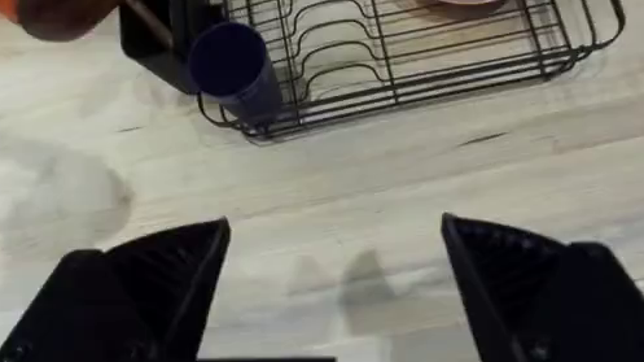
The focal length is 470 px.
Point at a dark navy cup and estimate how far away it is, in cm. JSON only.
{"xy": [232, 68], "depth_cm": 46.4}
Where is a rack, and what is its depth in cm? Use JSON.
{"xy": [379, 48], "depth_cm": 54.8}
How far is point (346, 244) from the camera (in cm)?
50.3
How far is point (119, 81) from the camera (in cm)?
58.3
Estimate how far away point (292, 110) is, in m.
0.519
